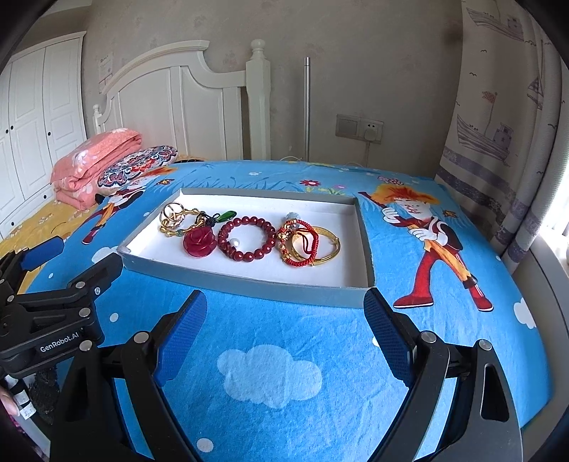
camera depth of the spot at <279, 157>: 35.5 inches
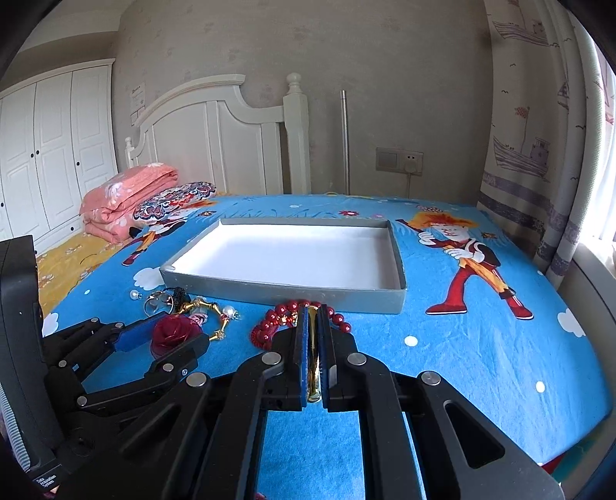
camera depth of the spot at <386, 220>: 13.9 inches
